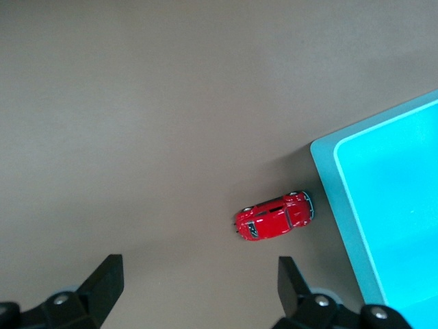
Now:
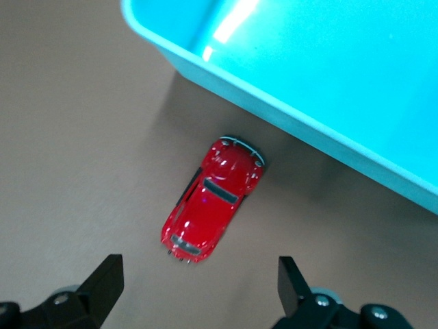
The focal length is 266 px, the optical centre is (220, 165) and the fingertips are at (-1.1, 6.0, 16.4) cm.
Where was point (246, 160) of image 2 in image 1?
[307, 212]
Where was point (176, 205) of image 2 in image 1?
[258, 205]
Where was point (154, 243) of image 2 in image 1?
[230, 213]
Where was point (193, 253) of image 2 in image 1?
[252, 235]
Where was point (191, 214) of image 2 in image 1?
[265, 218]
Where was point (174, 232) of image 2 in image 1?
[249, 218]
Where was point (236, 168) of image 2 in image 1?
[301, 212]
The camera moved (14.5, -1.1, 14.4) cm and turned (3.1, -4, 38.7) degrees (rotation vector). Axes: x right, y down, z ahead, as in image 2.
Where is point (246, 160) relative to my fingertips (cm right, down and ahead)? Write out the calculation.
In image 1: (307, 212)
Lens distortion: small
Without the rotation = (307, 212) rotated by (-3.1, 4, -38.7) degrees = (343, 154)
Disparity in x = 343 - 246 = 97 px
Pixels from centre = 343 - 220 = 123 px
Depth = (focal length * move right - pixels from centre * move ahead) / disparity = (266 * 14.5 - 123 * 14.4) / 97 = (3857 - 1771.2) / 97 = 2085.8 / 97 = 21.5 cm
Right of the camera = (x - centre x) * depth / focal length = (246 - 220) * 21.5 / 266 = 2.1 cm
Down from the camera = (y - centre y) * depth / focal length = (160 - 165) * 21.5 / 266 = -0.4 cm
Offset = (right, down, depth) - fingertips = (2.1, -0.4, 21.5) - (-1.1, 6.0, 16.4) = (3.2, -6.4, 5.1) cm
Between the fingers? no
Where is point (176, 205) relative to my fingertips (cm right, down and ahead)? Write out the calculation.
In image 1: (258, 205)
Lens distortion: small
Without the rotation = (258, 205) rotated by (-3.1, 4, -38.7) degrees = (298, 180)
Disparity in x = 298 - 176 = 122 px
Pixels from centre = 298 - 220 = 78 px
Depth = (focal length * move right - pixels from centre * move ahead) / disparity = (266 * 14.5 - 78 * 14.4) / 122 = (3857 - 1123.2) / 122 = 2733.8 / 122 = 22.4 cm
Right of the camera = (x - centre x) * depth / focal length = (176 - 220) * 22.4 / 266 = -3.7 cm
Down from the camera = (y - centre y) * depth / focal length = (205 - 165) * 22.4 / 266 = 3.4 cm
Offset = (right, down, depth) - fingertips = (-3.7, 3.4, 22.4) - (-1.1, 6.0, 16.4) = (-2.6, -2.6, 6.0) cm
Between the fingers? no
